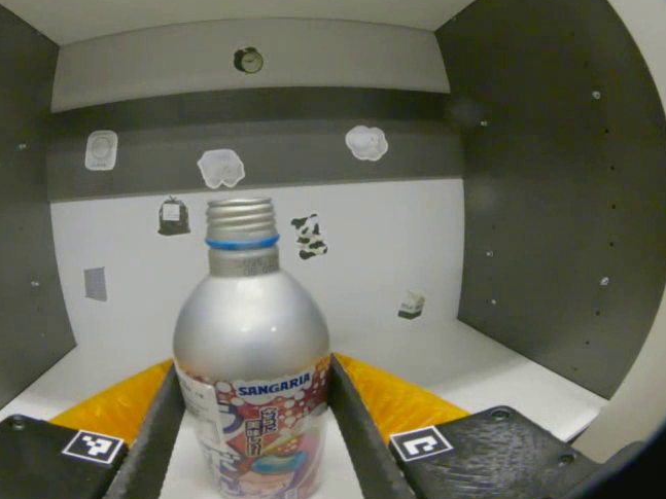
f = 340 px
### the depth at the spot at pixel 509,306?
about 31.2 cm

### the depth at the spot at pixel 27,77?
about 17.4 cm

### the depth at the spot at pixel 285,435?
about 10.8 cm

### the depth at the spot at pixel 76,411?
about 7.7 cm

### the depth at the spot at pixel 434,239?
about 37.2 cm

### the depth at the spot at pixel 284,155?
about 30.9 cm

